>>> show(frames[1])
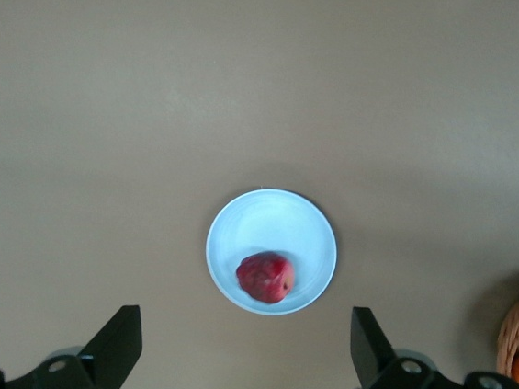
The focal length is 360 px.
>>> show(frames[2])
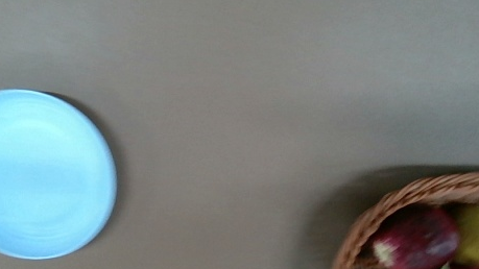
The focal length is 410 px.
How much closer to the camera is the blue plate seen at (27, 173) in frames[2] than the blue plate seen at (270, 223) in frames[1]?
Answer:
3.3 in
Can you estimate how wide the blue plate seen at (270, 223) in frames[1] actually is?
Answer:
7.9 in
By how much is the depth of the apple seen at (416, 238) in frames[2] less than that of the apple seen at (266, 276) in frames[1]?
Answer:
4.4 in
